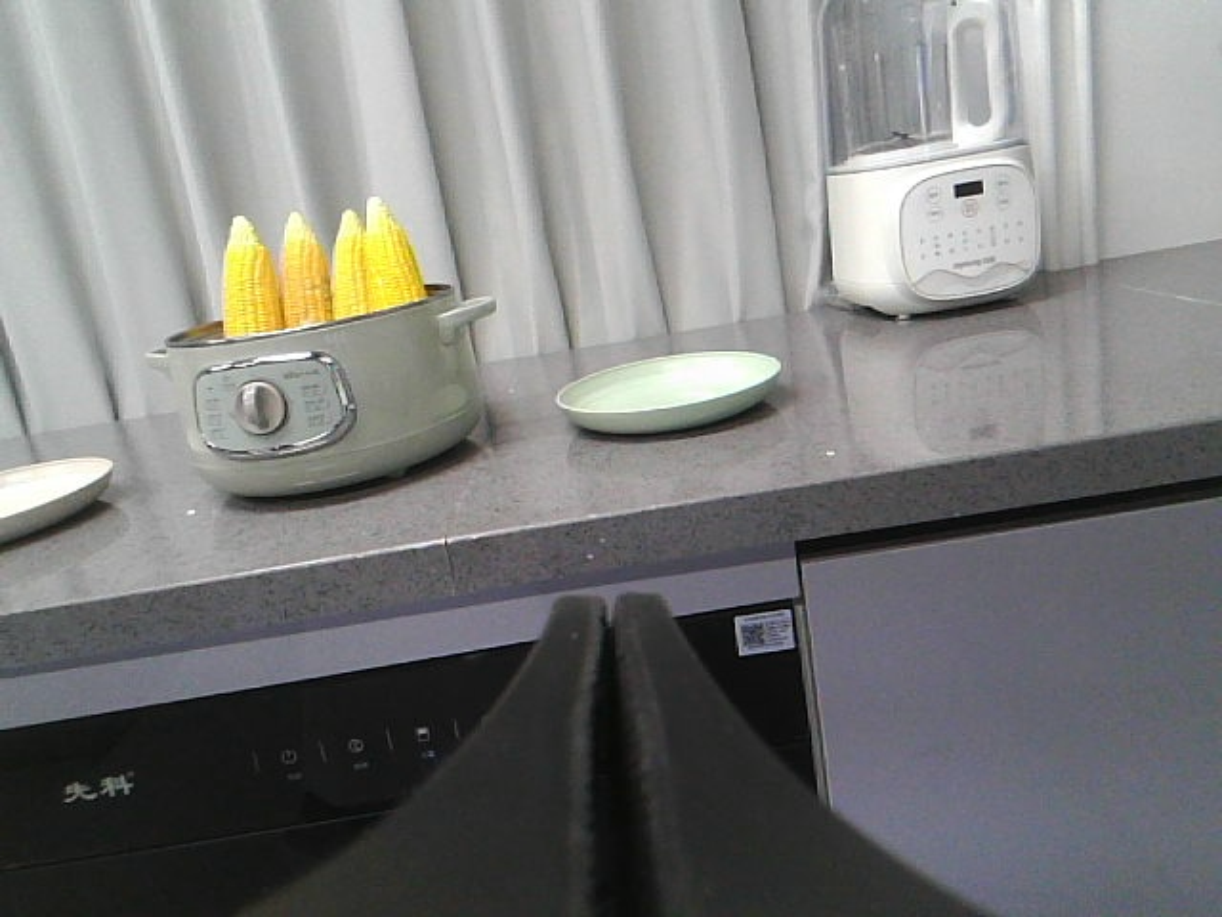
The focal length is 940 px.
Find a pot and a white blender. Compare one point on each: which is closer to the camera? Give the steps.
Pot: pixel (340, 402), depth ≈ 70.9 cm
White blender: pixel (930, 186), depth ≈ 98.1 cm
Compare the depths: 70.9 < 98.1
Answer: pot
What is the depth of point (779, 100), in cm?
115.9
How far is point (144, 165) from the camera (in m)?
1.185
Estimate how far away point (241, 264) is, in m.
0.846
